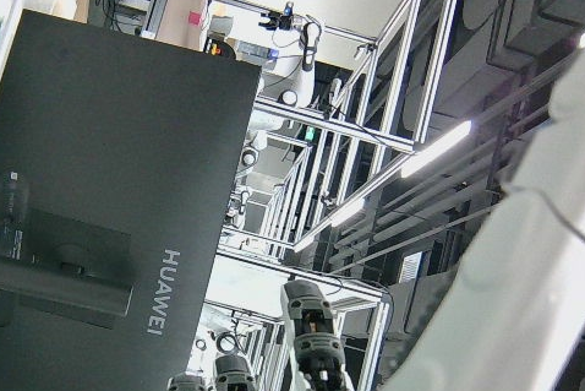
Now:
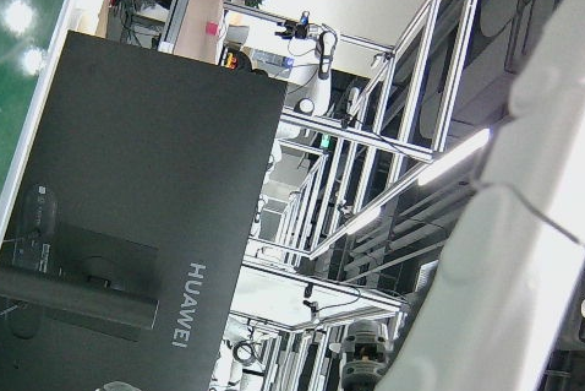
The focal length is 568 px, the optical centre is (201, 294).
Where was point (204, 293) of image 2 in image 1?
[179, 280]
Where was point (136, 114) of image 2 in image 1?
[108, 99]
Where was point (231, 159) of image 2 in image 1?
[205, 145]
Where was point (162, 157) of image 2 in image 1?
[135, 142]
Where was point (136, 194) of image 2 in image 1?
[109, 180]
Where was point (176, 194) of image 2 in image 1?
[150, 179]
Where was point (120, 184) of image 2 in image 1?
[93, 170]
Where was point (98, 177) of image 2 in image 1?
[70, 162]
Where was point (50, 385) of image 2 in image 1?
[25, 374]
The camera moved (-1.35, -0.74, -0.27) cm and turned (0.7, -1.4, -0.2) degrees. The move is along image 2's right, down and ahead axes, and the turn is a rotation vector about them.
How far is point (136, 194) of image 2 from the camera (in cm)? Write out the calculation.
In image 1: (109, 180)
Lens distortion: small
Without the rotation = (109, 180) rotated by (-0.7, 1.4, 0.2) degrees = (124, 187)
Shift in x = 124 − 136 = -12 px
Pixels from centre = 124 − 201 = -77 px
Depth = (focal length × move right − pixels from centre × move ahead) / shift = (568 × (-1.35) − (-77) × (-0.27)) / (-12) = (-766.8 − 20.79) / (-12) = -787.59 / (-12) = 65.6 cm
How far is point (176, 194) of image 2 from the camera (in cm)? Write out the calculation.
In image 1: (150, 179)
Lens distortion: small
Without the rotation = (150, 179) rotated by (-0.7, 1.4, 0.2) degrees = (164, 186)
Shift in x = 164 − 176 = -12 px
Pixels from centre = 164 − 201 = -37 px
Depth = (focal length × move right − pixels from centre × move ahead) / shift = (568 × (-1.35) − (-37) × (-0.27)) / (-12) = (-766.8 − 9.99) / (-12) = -776.79 / (-12) = 64.7 cm
